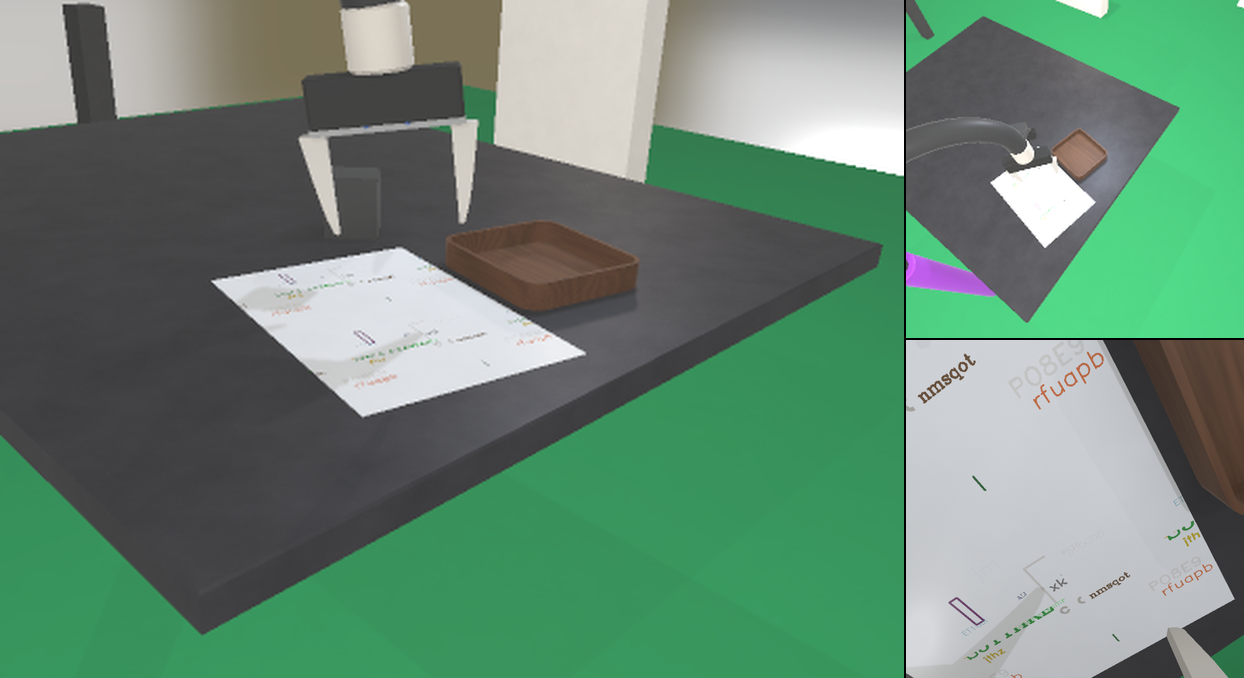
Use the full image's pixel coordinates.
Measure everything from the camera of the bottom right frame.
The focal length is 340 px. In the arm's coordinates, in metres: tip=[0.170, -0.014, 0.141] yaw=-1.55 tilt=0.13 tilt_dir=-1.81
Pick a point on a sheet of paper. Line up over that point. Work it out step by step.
Sheet of paper: at (988, 501)
Going straight down, the gripper lands at: (1002, 521)
Error right in the image ≈ -0.007 m
Error up in the image ≈ 0.012 m
Image right, in the arm's axes = (cos(yaw), sin(yaw)) = (cos(-1.55), sin(-1.55)) = (0.021, -1.000)
Image up, in the arm's axes = (-sin(yaw), cos(yaw)) = (1.000, 0.021)
Move = error right × image right + error up × image up = -0.007 × (0.021, -1.000) + 0.012 × (1.000, 0.021) = (0.012, 0.007) m
Target = tip + move = (0.170, -0.014) + (0.012, 0.007) = (0.182, -0.007) m
Distance to move = √(0.012² + 0.007²) = 0.014 m
Lined up already (within 0.02 m)? 0.014 < 0.02, so yes
